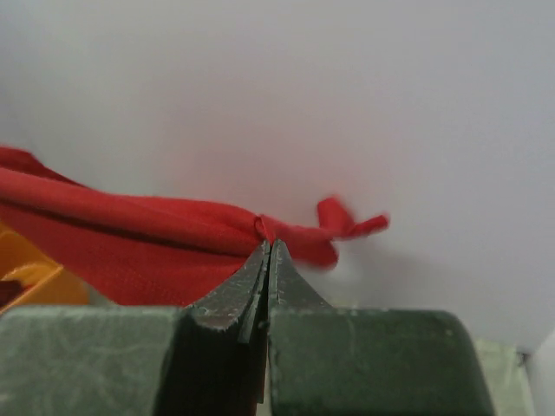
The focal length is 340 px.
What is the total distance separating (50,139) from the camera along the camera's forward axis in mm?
800

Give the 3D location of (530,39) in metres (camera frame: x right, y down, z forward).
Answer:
(0.278, -0.189, 0.381)

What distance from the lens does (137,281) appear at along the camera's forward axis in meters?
0.167

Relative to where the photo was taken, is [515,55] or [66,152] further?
[66,152]

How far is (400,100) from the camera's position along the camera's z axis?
0.479 metres

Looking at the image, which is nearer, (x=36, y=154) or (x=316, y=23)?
(x=316, y=23)

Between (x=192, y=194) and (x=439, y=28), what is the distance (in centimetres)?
55.5

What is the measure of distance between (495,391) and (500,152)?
0.433 m

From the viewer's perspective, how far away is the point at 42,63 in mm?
663

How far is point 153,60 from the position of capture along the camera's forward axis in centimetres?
57.6

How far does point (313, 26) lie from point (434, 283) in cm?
51.4

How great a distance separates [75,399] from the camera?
2.9 centimetres

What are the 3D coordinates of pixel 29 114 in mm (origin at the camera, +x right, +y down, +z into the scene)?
(-581, -208, 769)

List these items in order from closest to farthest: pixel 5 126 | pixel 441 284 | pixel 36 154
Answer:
1. pixel 441 284
2. pixel 5 126
3. pixel 36 154

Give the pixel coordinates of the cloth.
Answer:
(130, 225)

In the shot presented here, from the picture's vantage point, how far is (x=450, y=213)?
1.839 ft

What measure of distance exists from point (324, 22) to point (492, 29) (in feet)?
0.657

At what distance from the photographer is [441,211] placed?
0.563 m
